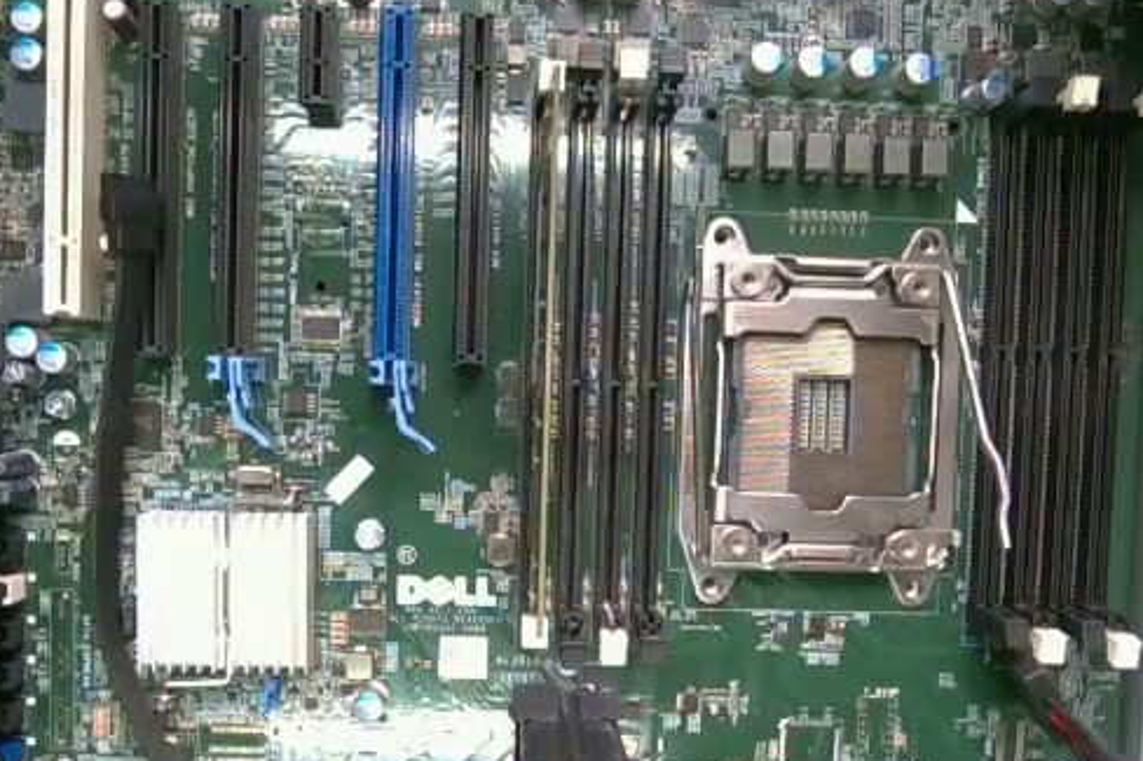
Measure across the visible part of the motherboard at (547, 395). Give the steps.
Actual span ~ 31.0 cm
Edge pixels: (3, 395), (1137, 395)
Apparent span = 1137 - 3 = 1134 px
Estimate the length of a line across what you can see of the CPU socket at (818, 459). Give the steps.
Actual span ~ 8.4 cm
Edge pixels: (816, 570), (824, 259)
Apparent span = sqrt((824 - 816)**2 + (570 - 259)**2) = 311 px
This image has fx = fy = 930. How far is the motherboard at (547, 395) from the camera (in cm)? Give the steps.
Depth = focal length * actual span / apparent span = 930 * 31.0 / 1134 = 25.4 cm
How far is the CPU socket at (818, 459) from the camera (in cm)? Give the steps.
Depth = focal length * actual span / apparent span = 930 * 8.4 / 311 = 25.1 cm
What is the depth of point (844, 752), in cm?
25.6
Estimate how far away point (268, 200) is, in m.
0.245
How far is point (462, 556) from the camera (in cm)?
25.0
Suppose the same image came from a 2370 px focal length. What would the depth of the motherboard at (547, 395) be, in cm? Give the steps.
Depth = focal length * actual span / apparent span = 2370 * 31.0 / 1134 = 64.8 cm
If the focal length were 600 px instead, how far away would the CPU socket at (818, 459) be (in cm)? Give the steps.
Depth = focal length * actual span / apparent span = 600 * 8.4 / 311 = 16.2 cm
